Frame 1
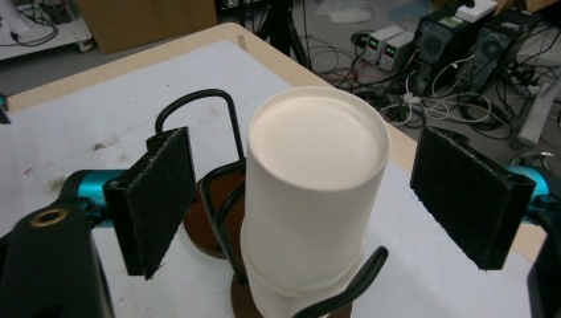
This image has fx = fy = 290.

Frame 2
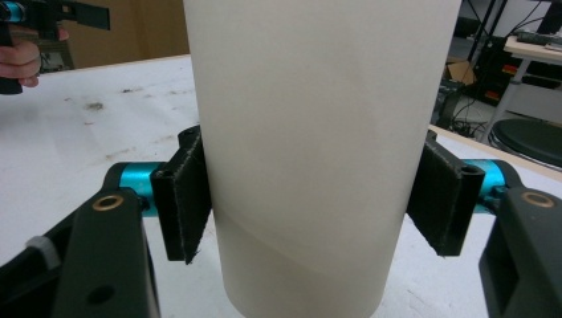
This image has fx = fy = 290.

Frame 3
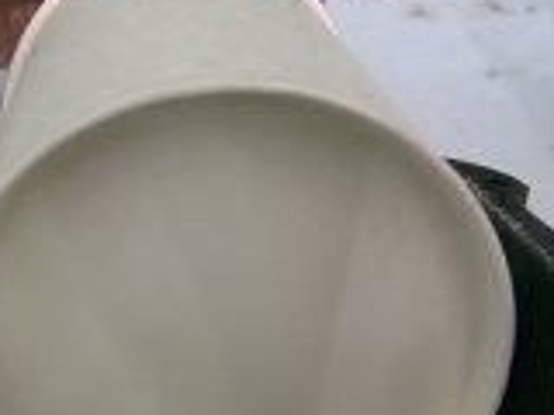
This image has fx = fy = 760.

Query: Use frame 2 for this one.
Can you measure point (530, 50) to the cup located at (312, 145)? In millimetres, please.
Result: 1439mm
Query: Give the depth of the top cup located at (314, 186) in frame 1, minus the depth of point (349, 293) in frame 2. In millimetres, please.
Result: 22mm
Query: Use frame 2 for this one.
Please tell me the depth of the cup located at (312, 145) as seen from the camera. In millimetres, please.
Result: 57mm
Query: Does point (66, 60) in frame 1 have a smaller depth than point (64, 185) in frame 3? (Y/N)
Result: N
